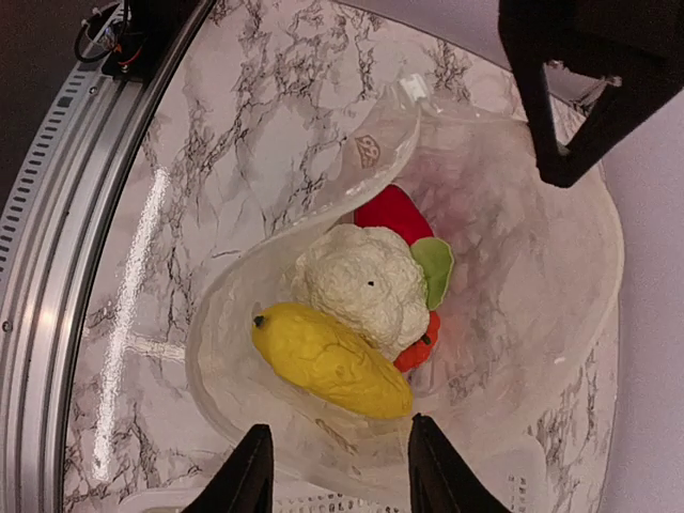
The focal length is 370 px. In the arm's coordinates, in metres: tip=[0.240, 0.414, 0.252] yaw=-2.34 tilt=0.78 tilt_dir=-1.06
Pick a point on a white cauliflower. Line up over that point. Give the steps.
White cauliflower: at (357, 275)
Where the gripper would land: (263, 385)
Offset right in the image ~ 0.049 m
Offset up in the image ~ 0.076 m
Image right, in the arm's axes = (cos(yaw), sin(yaw)) = (cos(-2.34), sin(-2.34)) = (-0.696, -0.718)
Image up, in the arm's axes = (-sin(yaw), cos(yaw)) = (0.718, -0.696)
Move = offset right * image right + offset up * image up = 0.049 * (-0.696, -0.718) + 0.076 * (0.718, -0.696) = (0.020, -0.088) m
Goal = tip + move = (0.240, 0.414) + (0.020, -0.088) = (0.260, 0.326) m
Distance to move = sqrt(0.020**2 + (-0.088)**2) = 0.090 m
Lined up already (within 0.02 m)? 0.090 >= 0.02, so no
